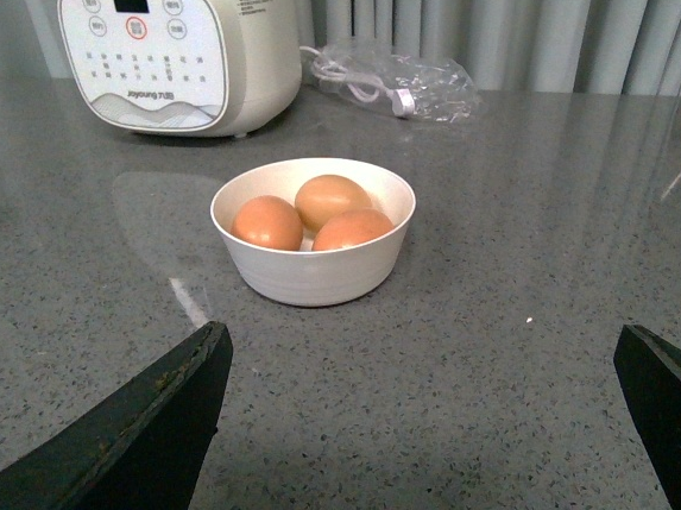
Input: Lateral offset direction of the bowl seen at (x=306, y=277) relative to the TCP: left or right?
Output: My answer: left.
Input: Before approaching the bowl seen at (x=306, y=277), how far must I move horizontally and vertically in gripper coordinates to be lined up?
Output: The gripper should go 44 millimeters to the left and 73 millimeters down.
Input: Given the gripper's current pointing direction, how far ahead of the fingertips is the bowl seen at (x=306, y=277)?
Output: That'd be 123 millimeters.
